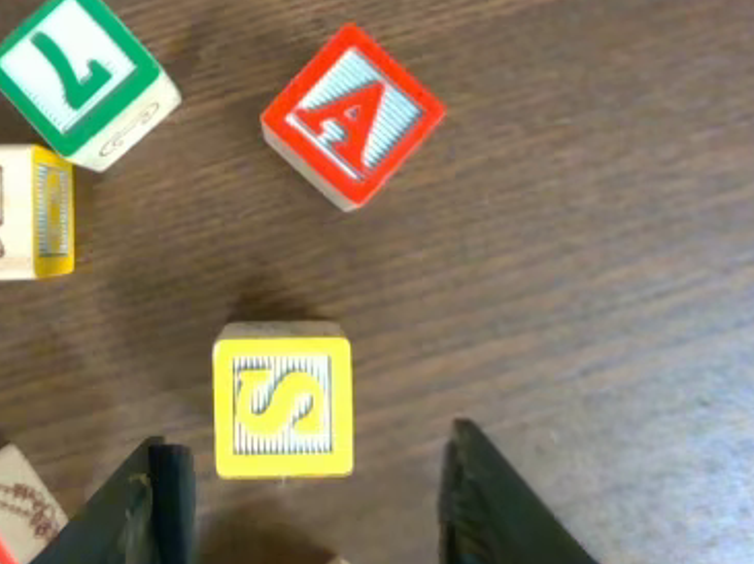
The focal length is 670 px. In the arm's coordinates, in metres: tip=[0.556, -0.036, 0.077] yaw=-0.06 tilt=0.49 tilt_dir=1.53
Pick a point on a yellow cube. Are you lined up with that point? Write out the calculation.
Yellow cube: pixel (283, 400)
Where the gripper would land: (289, 394)
Gap right in the image ≈ -0.001 m
Gap up in the image ≈ -0.001 m
Image right, in the arm's axes = (cos(yaw), sin(yaw)) = (cos(-0.06), sin(-0.06)) = (0.998, -0.060)
Image up, in the arm's axes = (-sin(yaw), cos(yaw)) = (0.060, 0.998)
Move = gap right · image right + gap up · image up = -0.001 · (0.998, -0.060) + (-0.001) · (0.060, 0.998) = (-0.001, -0.001) m
Target = tip + move = (0.556, -0.036) + (-0.001, -0.001) = (0.555, -0.037) m
Length of the move = √((-0.001)² + (-0.001)²) = 0.001 m
Lined up (within 0.02 m)? 0.001 < 0.02, so yes
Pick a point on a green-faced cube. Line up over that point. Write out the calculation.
Green-faced cube: pixel (73, 68)
Where the gripper would land: (289, 394)
Gap right in the image ≈ -0.048 m
Gap up in the image ≈ 0.072 m
Image right, in the arm's axes = (cos(yaw), sin(yaw)) = (cos(-0.06), sin(-0.06)) = (0.998, -0.060)
Image up, in the arm's axes = (-sin(yaw), cos(yaw)) = (0.060, 0.998)
Move = gap right · image right + gap up · image up = -0.048 · (0.998, -0.060) + 0.072 · (0.060, 0.998) = (-0.044, 0.075) m
Target = tip + move = (0.556, -0.036) + (-0.044, 0.075) = (0.512, 0.039) m
Length of the move = √((-0.044)² + 0.075²) = 0.087 m
Lined up before moving (within 0.02 m)? 0.087 ≥ 0.02, so no
